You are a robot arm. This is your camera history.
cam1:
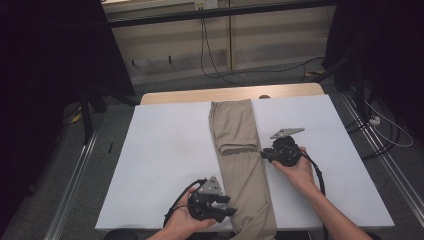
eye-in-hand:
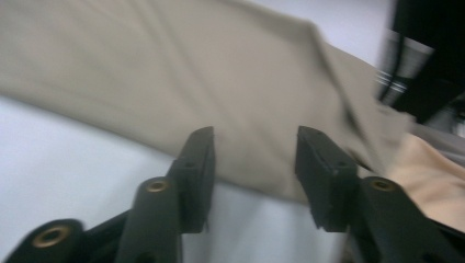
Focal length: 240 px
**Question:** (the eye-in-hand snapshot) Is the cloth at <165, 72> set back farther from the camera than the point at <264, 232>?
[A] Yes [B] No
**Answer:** A

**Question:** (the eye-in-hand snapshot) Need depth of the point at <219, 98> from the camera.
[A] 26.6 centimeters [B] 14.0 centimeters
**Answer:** B

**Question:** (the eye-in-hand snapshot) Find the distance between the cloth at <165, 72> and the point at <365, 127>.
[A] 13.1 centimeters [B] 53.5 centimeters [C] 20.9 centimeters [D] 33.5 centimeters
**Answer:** A

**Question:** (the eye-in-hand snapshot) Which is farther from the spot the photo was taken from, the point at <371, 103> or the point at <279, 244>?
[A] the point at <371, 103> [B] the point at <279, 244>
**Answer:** A

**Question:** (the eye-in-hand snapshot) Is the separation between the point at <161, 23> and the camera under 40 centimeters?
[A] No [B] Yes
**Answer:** B

